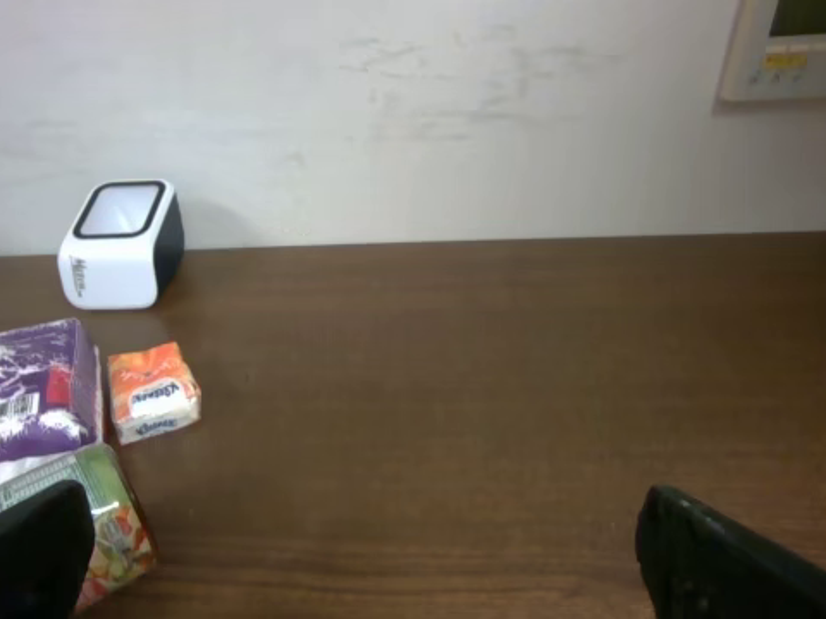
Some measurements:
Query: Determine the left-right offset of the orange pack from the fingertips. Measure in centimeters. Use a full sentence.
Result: The left/right gap between the gripper fingers and the orange pack measures 13.9 centimeters to the left.
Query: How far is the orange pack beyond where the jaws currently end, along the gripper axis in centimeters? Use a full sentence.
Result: Along the gripper's pointing direction, the orange pack lies ahead of the fingertips by 24.1 centimeters.
